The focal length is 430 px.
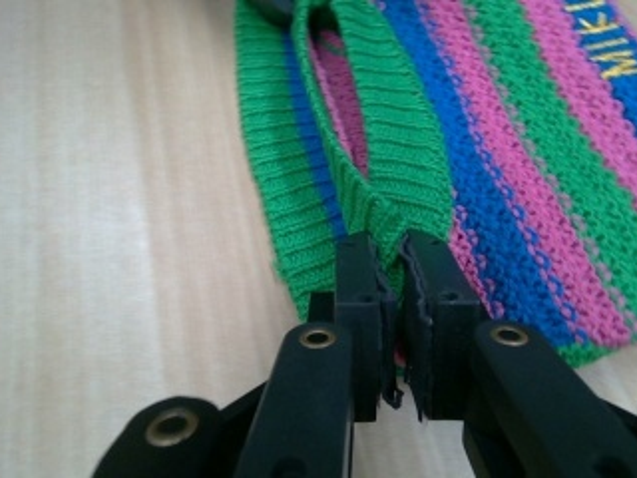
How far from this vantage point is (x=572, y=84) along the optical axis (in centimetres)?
11.7

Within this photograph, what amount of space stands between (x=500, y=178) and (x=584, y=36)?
0.060m

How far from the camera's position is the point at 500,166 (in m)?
0.106

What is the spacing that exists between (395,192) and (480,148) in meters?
0.030

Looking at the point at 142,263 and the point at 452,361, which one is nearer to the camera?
the point at 452,361

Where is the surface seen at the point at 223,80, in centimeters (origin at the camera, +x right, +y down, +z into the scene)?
(-3.0, -5.1, 14.3)

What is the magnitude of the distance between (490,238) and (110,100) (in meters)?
0.120

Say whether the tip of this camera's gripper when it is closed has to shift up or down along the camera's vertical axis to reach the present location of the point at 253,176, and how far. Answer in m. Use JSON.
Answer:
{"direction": "up", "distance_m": 0.024}

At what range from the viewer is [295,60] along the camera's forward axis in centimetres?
13.4

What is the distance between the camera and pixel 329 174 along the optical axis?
11.0 centimetres

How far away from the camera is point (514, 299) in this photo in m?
0.091

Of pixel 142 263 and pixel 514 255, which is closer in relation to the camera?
pixel 514 255

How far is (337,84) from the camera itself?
4.96 inches

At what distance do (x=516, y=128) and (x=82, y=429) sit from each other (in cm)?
13.0

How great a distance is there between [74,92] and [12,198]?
0.038 meters

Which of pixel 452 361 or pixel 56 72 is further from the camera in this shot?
pixel 56 72

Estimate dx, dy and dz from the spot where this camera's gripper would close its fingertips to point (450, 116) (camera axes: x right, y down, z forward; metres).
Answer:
(0.019, -0.041, 0.007)

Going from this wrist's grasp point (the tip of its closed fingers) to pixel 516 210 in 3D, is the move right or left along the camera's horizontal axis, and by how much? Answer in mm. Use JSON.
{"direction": "right", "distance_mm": 29}

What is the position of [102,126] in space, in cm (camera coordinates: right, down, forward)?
(-6.4, -3.4, 13.5)

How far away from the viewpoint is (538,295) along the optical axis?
0.297 feet

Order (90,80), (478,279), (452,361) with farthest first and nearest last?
(90,80) → (478,279) → (452,361)

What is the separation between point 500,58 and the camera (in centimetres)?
12.8

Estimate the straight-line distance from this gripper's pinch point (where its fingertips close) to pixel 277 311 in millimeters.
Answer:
30

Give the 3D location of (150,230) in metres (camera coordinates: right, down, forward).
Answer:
(-0.045, -0.002, 0.122)

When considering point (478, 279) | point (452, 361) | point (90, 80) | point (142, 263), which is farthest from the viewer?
point (90, 80)

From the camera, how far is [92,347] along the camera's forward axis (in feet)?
0.355

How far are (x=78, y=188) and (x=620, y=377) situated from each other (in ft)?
0.516
